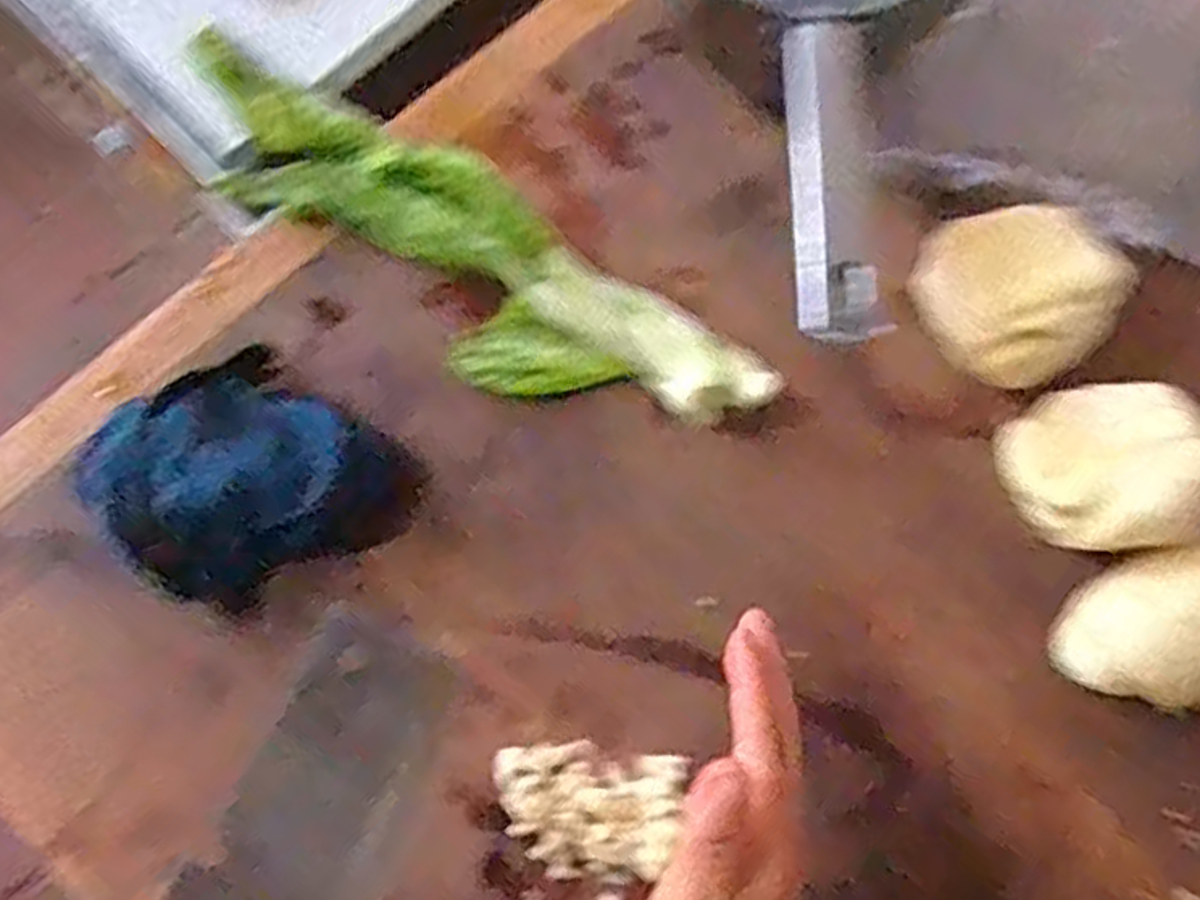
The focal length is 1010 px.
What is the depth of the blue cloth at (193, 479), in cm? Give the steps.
Endpoints: (146, 580), (327, 400)
Real size ≈ 10.9 cm
Apparent size = √((327 − 146)² + (580 − 400)²) = 255 px
Depth = focal length × real size ÷ apparent size = 1010 × 10.9 ÷ 255 = 43.2 cm
